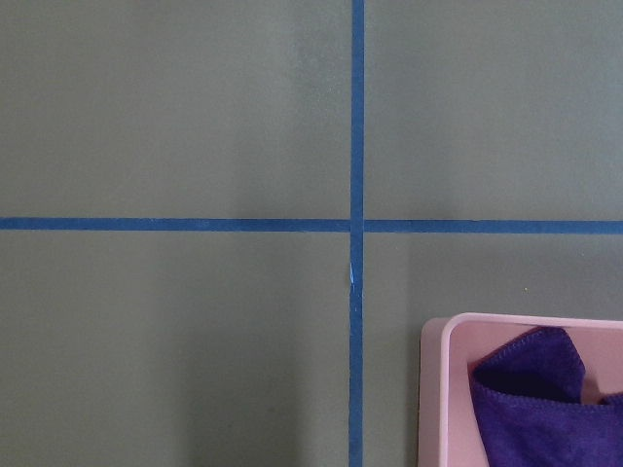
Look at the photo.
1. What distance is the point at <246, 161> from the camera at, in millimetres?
~358 millimetres
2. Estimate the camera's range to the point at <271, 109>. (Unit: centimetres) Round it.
~36 centimetres
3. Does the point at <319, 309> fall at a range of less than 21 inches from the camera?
yes
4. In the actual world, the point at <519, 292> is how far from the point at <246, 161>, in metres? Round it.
~0.23 metres
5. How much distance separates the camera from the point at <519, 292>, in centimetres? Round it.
~34 centimetres
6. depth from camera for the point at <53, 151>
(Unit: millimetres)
~365 millimetres
